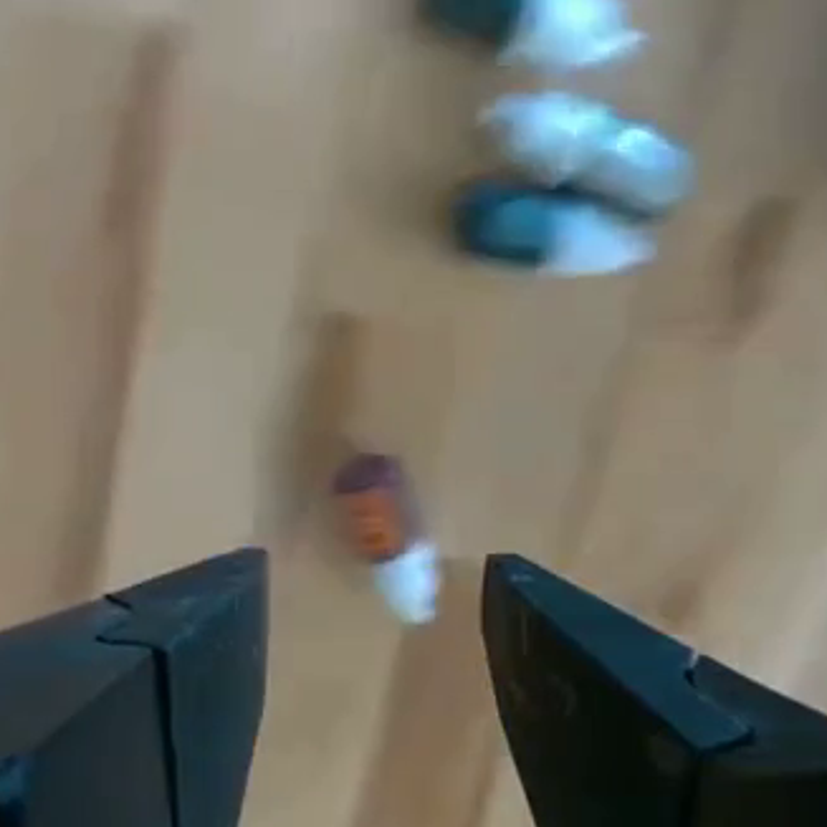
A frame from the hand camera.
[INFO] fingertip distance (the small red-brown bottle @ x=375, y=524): 125 millimetres
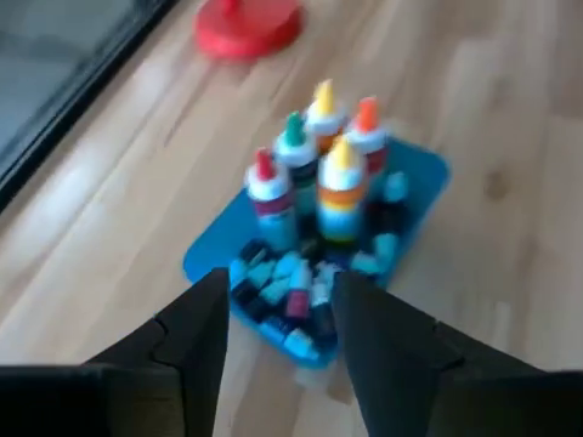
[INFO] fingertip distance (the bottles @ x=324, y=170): 184 millimetres
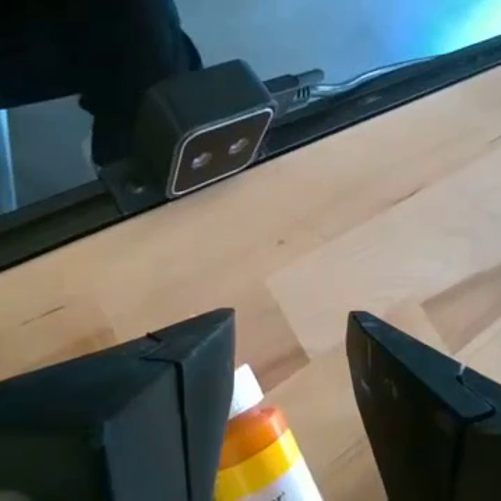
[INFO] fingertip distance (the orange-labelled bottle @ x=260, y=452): 67 millimetres
